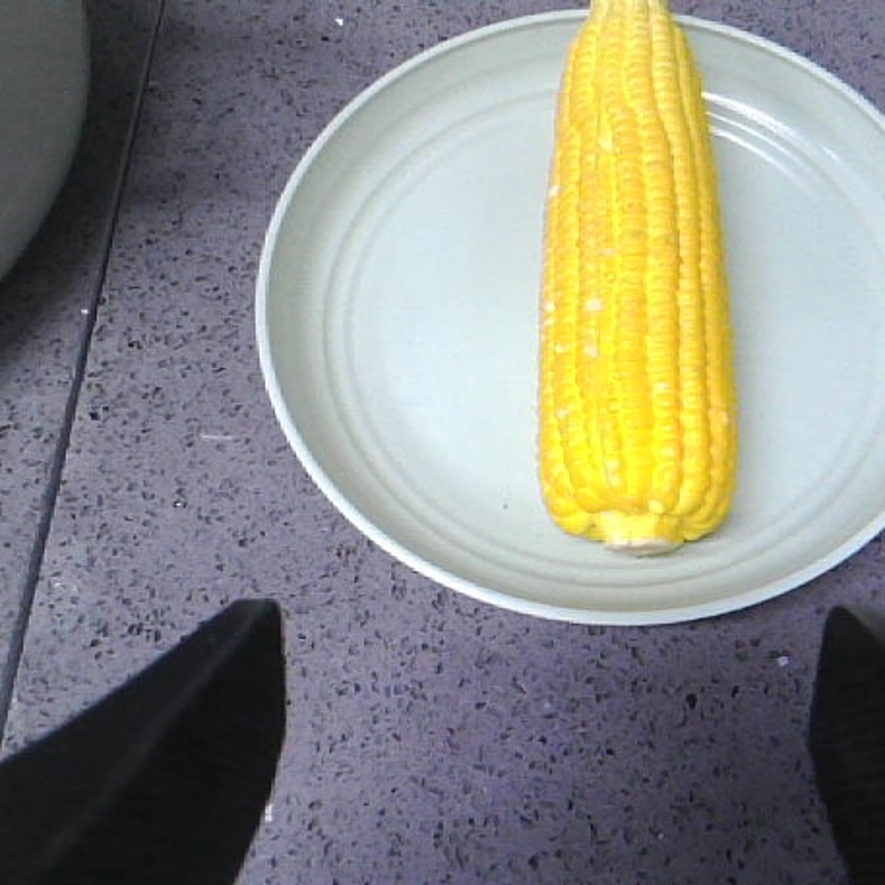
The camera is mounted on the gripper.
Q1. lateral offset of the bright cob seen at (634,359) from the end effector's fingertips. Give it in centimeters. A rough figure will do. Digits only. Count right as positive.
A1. 2

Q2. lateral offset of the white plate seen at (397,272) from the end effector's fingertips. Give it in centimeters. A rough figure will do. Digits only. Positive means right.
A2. -5

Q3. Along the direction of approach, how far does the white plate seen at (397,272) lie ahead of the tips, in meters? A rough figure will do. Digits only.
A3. 0.18

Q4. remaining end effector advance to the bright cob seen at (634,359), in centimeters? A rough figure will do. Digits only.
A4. 12

